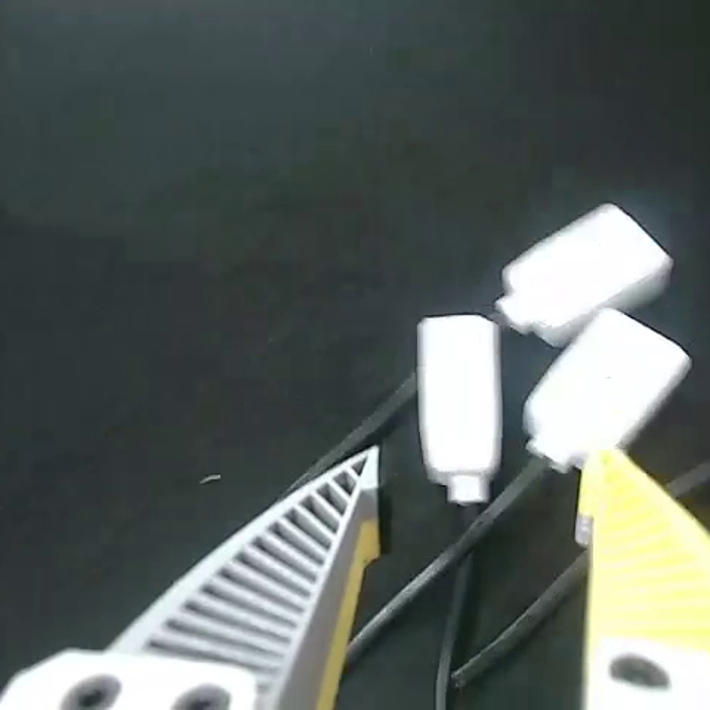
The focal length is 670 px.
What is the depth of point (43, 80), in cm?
33.5
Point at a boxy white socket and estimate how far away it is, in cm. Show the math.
Pixel: (459, 391)
Opposite edges: (460, 315), (460, 503)
Apparent span = 503 − 315 = 188 px
Real span ≈ 5.8 cm
Depth = focal length × real span ÷ apparent span = 670 × 5.8 ÷ 188 = 20.7 cm
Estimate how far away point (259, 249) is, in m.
0.27
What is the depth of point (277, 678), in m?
0.08
